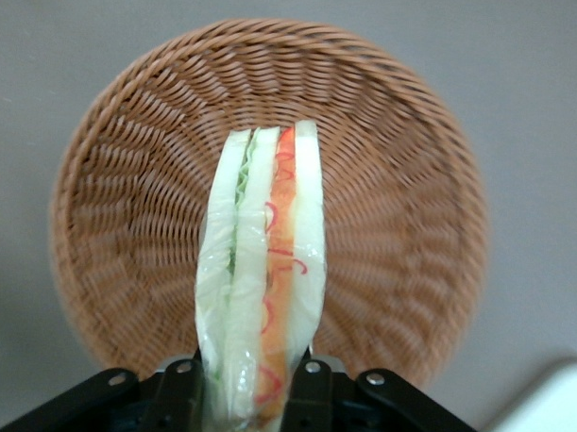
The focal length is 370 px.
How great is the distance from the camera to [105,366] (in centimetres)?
25.6

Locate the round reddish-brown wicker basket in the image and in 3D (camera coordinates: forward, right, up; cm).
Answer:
(389, 179), at (27.8, 7.6, 2.7)

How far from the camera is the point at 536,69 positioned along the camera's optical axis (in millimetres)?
281

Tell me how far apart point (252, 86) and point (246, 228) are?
15.1cm

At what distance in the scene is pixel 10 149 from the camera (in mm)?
291

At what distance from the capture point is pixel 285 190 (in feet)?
0.507

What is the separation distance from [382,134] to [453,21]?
0.344 feet

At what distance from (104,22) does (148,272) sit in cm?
19.4

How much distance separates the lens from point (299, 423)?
3.31 inches

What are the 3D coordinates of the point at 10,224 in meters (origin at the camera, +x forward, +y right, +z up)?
(0.299, -0.229, -0.007)

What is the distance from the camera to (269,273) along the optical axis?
5.41 inches

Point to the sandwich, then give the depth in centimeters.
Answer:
(262, 264), 13.9 centimeters

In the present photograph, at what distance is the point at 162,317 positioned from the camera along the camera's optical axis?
0.961 feet

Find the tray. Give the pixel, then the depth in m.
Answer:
[549, 413], 0.318 m

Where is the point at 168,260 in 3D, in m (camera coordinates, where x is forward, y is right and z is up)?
(0.290, -0.095, -0.036)

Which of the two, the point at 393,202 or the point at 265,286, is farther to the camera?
the point at 393,202

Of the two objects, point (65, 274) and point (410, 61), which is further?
point (410, 61)

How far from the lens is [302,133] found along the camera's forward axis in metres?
0.172

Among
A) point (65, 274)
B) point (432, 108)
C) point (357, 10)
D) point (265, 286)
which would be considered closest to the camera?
point (265, 286)

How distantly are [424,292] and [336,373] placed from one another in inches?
6.74
